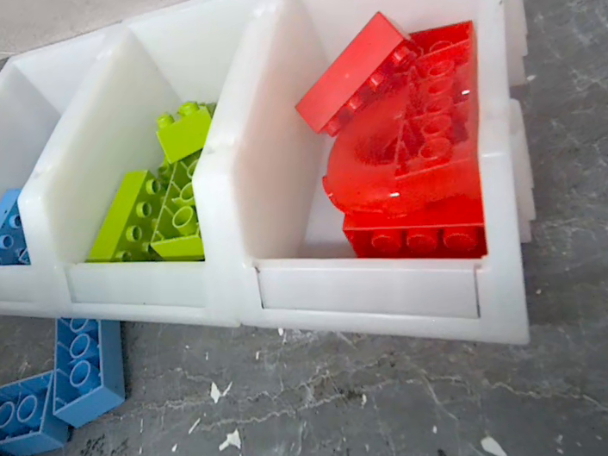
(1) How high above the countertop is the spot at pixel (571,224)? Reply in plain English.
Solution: Its height is 0.0 centimetres.
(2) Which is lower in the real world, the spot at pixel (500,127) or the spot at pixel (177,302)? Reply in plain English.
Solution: It's the spot at pixel (177,302).
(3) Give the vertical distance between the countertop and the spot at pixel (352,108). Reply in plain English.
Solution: It's 4.0 centimetres up.
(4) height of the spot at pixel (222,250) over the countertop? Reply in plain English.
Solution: It's 5.7 centimetres up.
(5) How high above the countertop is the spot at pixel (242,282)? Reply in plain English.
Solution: It's 4.6 centimetres up.
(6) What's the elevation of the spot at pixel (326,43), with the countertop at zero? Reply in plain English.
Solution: It's 3.6 centimetres up.
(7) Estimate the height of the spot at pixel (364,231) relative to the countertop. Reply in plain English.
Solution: It's 2.9 centimetres up.
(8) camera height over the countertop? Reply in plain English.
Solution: It's 24.2 centimetres up.
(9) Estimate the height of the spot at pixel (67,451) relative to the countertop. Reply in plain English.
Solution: Its height is 0.0 centimetres.
